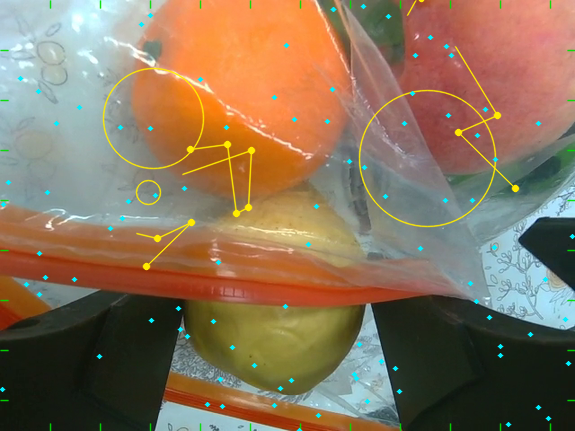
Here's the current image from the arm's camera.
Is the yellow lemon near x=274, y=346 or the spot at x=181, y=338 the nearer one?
The yellow lemon near x=274, y=346.

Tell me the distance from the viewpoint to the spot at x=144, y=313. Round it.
~10 centimeters.

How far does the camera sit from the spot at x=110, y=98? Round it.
~15 centimeters.

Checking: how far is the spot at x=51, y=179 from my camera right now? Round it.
~14 centimeters.

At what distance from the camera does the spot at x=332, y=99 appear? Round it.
~12 centimeters.

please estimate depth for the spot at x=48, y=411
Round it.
~6 centimeters.

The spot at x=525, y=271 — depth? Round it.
~27 centimeters.

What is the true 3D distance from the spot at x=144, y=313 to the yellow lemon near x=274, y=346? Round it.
~4 centimeters.

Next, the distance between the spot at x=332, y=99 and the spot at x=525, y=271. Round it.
~25 centimeters.

